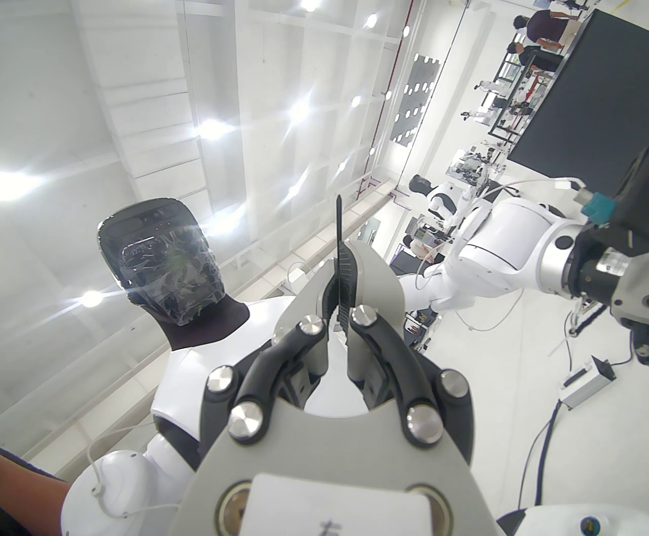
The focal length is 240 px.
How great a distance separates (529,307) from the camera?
85.28 inches

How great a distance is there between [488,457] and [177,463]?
6.234 ft

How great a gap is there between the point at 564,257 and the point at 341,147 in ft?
17.165

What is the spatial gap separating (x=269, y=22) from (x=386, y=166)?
456.3 cm

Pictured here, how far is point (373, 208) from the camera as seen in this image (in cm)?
621.3

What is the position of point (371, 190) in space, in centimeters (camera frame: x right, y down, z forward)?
(99.9, -176.0, 661.5)

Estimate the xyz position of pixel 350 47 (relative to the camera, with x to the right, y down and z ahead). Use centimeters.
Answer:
(22.2, -332.2, 376.8)

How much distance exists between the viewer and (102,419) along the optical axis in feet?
8.430

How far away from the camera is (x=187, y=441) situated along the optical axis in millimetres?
302

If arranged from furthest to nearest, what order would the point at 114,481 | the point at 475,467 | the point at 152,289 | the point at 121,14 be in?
the point at 121,14
the point at 475,467
the point at 152,289
the point at 114,481

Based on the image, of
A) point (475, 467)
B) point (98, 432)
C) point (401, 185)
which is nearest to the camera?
point (475, 467)

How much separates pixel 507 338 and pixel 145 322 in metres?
4.259

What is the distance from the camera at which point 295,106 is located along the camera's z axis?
11.707 feet

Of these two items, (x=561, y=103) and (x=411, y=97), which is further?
(x=411, y=97)

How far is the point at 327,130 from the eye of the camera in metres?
4.349

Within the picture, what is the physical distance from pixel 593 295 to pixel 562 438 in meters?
1.487

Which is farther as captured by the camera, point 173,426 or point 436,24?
point 436,24

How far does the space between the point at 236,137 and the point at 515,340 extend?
384.0 centimetres

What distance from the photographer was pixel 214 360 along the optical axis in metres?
0.361

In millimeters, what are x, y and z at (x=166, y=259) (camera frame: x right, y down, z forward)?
(-288, 7, 397)

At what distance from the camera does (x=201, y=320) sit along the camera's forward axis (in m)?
0.423

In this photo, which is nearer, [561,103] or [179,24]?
[561,103]

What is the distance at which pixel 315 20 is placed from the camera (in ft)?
10.050
